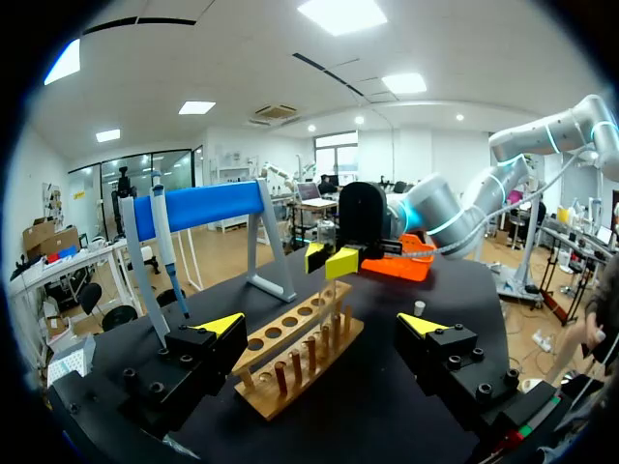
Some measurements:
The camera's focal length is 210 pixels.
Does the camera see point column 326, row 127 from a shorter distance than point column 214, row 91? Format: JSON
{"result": false}
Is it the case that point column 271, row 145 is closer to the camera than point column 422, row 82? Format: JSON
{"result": false}
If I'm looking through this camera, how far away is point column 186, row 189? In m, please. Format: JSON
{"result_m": 0.29}
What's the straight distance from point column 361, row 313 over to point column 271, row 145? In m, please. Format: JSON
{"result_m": 5.69}
